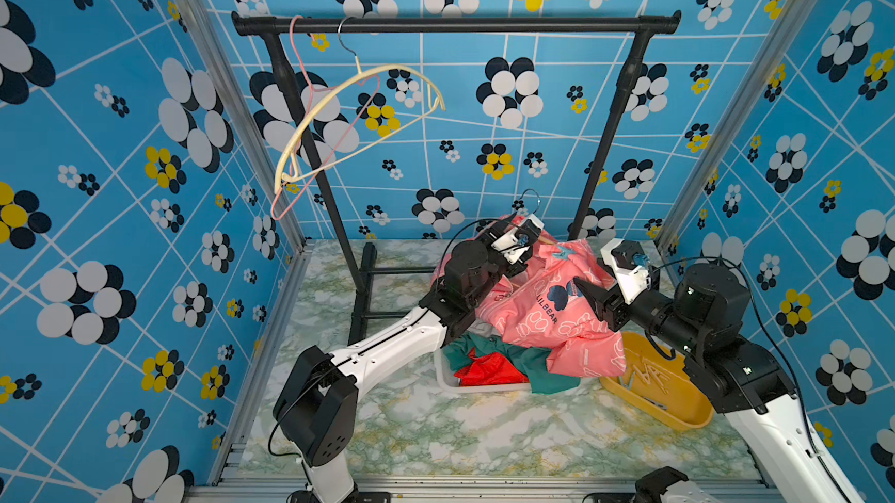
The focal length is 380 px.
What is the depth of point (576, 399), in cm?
90.3
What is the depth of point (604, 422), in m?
0.871
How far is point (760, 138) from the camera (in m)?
0.876
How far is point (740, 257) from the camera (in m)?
0.931
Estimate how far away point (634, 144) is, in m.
1.002
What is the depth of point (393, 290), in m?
1.119
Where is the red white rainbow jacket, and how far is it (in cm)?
(491, 369), 84.3 cm
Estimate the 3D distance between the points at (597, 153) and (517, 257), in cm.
28.4
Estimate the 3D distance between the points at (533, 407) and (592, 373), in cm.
26.0
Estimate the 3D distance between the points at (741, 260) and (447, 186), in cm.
77.9
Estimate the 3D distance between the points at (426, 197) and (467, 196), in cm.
12.3
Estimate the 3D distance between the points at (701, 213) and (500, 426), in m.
0.817
